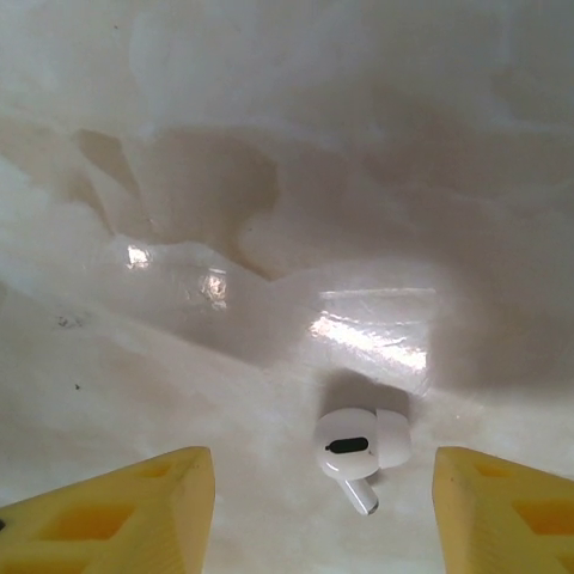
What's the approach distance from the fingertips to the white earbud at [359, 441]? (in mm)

That'd be 8 millimetres.

